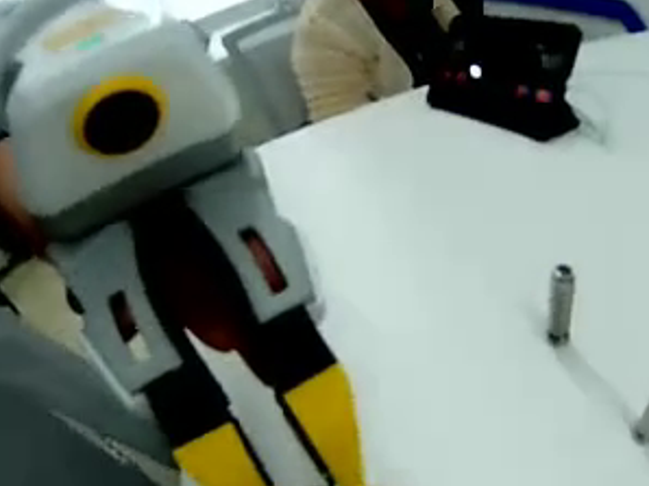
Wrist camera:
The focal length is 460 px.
Find the distance between the surface at column 515, row 443 and the surface at column 567, row 162.
Roughly 12.4 inches.
What distance is the surface at column 515, row 443 from the camera at?
Roughly 8.5 inches.
Next: depth of the surface at column 597, row 188 minus depth of the surface at column 16, row 408.
Roughly 5.6 inches.
how much further back is the surface at column 253, row 314 compared to the surface at column 29, row 68
Roughly 1.5 inches.
How far from the surface at column 16, row 408 is the surface at column 29, row 68?
Roughly 8.9 inches.
